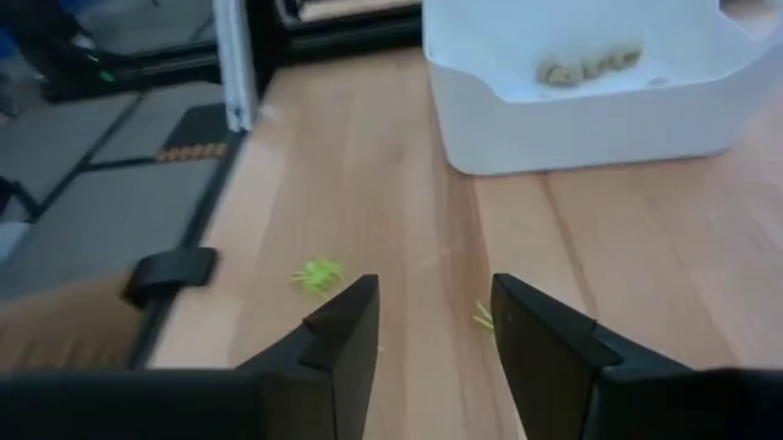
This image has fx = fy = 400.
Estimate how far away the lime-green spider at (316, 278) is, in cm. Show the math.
Actual span ~ 2.2 cm
Endpoints: (306, 291), (332, 262)
Span in pixels = sqrt((332 - 306)**2 + (291 - 262)**2) = 39 px
Distance from the camera = focal length * actual span / span in pixels = 400 * 2.2 / 39 = 22.6 cm
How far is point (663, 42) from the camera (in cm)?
30.3
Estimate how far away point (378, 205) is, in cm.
26.5
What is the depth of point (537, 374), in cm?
7.8
